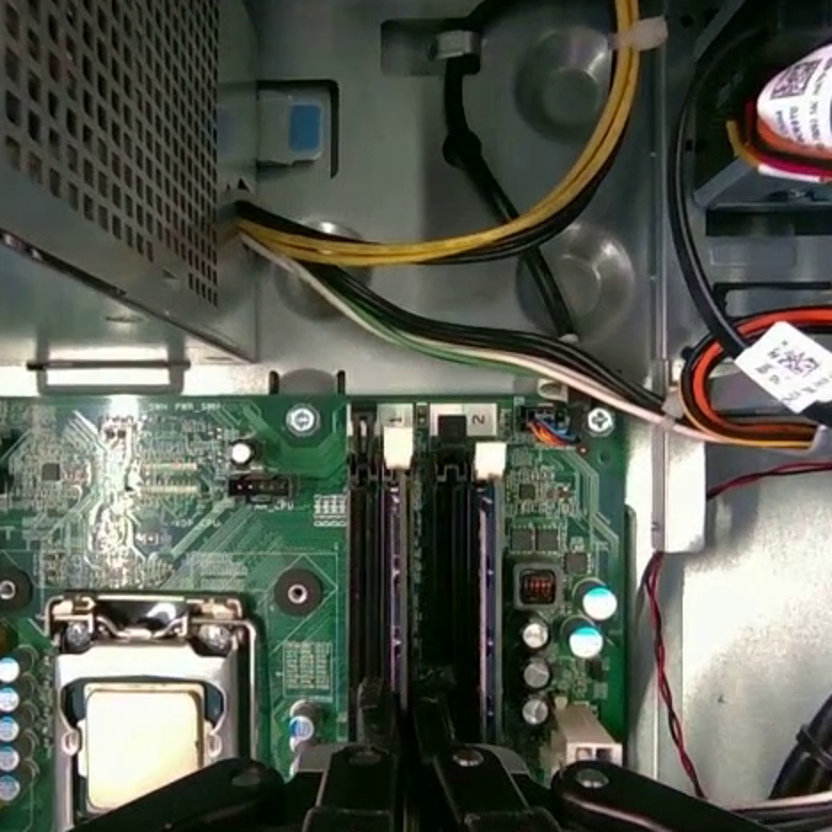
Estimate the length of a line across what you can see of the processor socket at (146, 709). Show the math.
True span ≈ 4.9 cm
Edge pixels: (58, 713), (257, 704)
Apparent span = √((257 − 58)² + (713 − 704)²) = 199 px
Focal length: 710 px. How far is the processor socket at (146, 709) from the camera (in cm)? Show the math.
Distance = focal length × true span / apparent span = 710 × 4.9 / 199 = 17.5 cm
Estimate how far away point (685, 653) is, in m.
0.180
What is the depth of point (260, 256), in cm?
18.6
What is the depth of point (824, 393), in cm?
10.1
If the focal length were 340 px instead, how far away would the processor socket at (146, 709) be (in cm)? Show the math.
Distance = focal length × true span / apparent span = 340 × 4.9 / 199 = 8.4 cm
